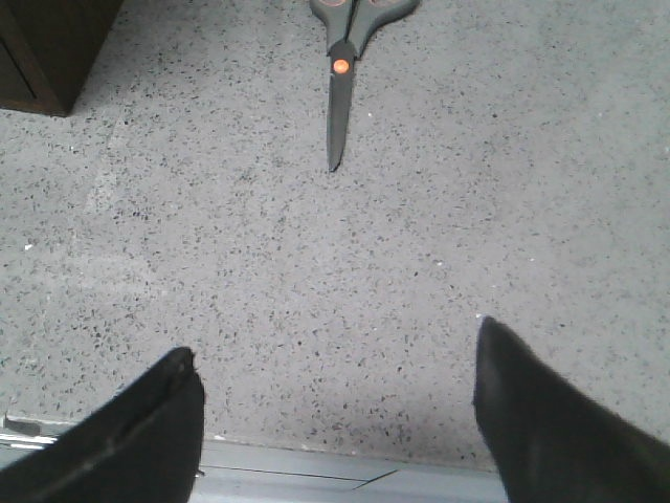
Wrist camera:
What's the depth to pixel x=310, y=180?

31 centimeters

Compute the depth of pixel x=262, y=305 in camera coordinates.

27 centimeters

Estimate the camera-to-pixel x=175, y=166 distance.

30 centimeters

